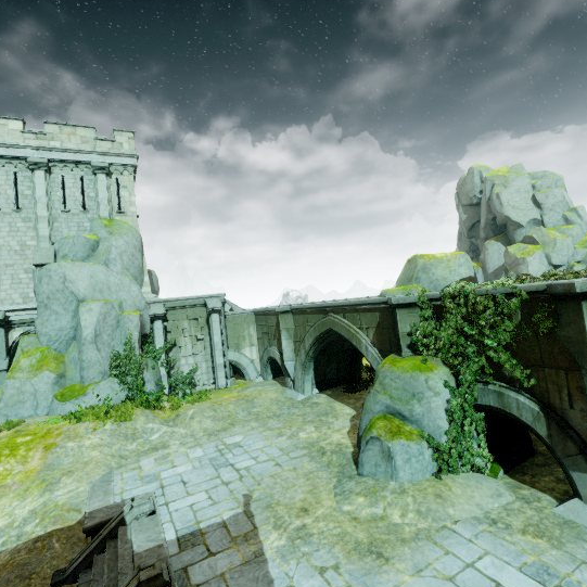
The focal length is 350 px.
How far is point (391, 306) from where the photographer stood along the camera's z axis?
1226cm

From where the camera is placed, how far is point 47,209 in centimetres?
1937

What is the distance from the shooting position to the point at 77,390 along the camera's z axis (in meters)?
17.3

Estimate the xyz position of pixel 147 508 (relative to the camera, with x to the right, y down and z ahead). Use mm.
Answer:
(-3906, 5713, 9453)

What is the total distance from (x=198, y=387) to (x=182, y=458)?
9231mm

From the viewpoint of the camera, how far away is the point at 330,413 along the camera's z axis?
629 inches

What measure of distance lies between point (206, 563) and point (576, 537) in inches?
294

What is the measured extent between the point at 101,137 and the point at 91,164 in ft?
6.82

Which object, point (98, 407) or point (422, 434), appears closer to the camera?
point (422, 434)

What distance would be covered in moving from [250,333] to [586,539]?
19459 mm

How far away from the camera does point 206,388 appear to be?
22.1 m

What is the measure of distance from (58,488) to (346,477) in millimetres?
9241

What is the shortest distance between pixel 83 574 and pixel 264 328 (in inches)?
613

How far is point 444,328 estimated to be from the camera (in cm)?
1012

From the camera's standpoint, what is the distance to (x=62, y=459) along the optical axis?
13.0 meters

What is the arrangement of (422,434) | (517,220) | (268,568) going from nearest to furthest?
(268,568) < (422,434) < (517,220)

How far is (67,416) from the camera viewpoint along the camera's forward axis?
15.7 m

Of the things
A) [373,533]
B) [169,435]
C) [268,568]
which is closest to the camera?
[268,568]

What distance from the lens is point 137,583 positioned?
22.0 feet

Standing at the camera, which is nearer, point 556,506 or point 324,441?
point 556,506

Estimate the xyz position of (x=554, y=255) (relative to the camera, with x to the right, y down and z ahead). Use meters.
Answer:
(26.21, -3.83, 34.90)

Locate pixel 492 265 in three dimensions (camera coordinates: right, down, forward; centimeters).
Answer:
(2377, -341, 4169)

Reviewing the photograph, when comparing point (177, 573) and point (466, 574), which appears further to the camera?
point (177, 573)
